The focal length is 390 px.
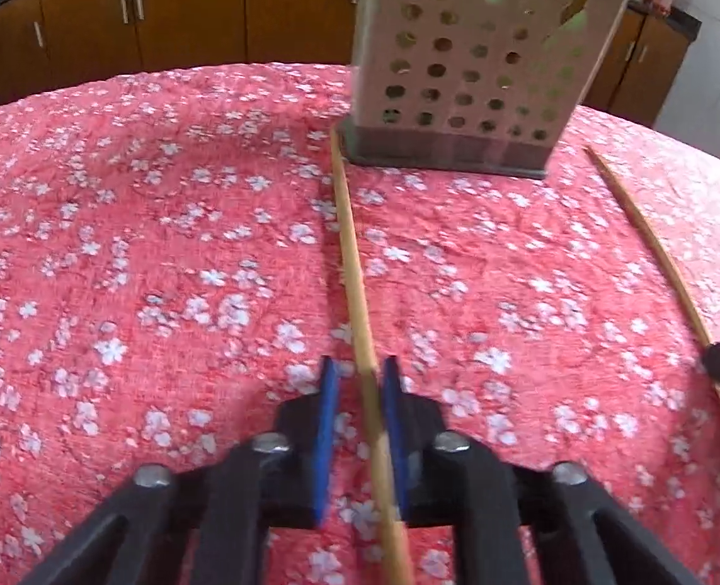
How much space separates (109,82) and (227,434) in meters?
0.32

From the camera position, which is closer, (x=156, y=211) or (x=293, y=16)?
(x=156, y=211)

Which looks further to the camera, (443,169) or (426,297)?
(443,169)

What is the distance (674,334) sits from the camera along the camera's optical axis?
0.16 m

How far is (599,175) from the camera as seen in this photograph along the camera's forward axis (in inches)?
9.23

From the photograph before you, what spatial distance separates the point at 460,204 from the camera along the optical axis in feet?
0.63

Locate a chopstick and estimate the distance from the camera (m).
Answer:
[352, 255], 0.157 m

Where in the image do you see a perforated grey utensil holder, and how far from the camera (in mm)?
[482,72], 159 mm

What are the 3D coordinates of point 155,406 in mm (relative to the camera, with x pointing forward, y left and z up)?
(115, 69, -39)

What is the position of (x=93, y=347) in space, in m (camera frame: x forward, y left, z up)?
(0.122, 0.102, -0.022)

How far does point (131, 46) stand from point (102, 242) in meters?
1.27

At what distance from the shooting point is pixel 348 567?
93 millimetres

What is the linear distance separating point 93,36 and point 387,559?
4.902 ft

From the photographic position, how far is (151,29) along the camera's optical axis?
0.90 m

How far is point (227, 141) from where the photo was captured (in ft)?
0.67

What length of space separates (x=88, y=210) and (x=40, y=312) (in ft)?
0.21

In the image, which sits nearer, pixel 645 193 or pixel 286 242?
pixel 286 242

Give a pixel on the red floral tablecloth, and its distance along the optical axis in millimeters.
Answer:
(108, 274), 142 millimeters

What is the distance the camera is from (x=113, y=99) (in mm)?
231

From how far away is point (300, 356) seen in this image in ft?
0.44
